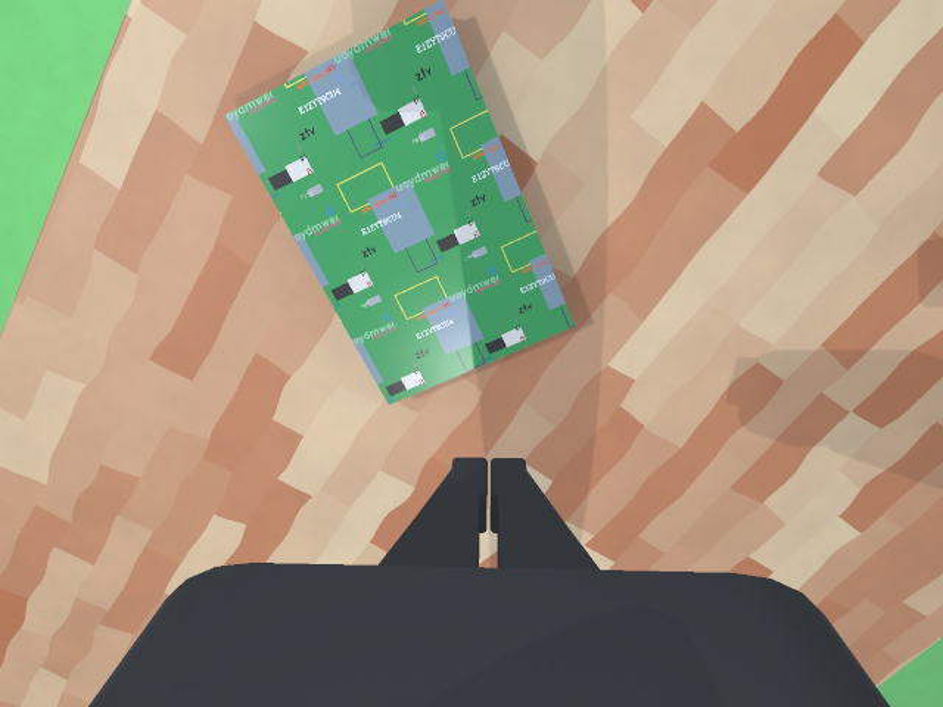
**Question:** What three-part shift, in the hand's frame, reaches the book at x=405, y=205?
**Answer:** Left by 0.046 m, up by 0.046 m and forward by 0.181 m

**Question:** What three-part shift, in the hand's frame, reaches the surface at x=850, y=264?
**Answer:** Right by 0.218 m, up by 0.010 m and forward by 0.214 m

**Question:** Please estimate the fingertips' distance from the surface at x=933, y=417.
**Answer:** About 0.382 m

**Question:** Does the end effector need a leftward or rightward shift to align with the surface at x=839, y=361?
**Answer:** Right

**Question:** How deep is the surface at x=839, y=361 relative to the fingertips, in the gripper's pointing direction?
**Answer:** About 0.214 m

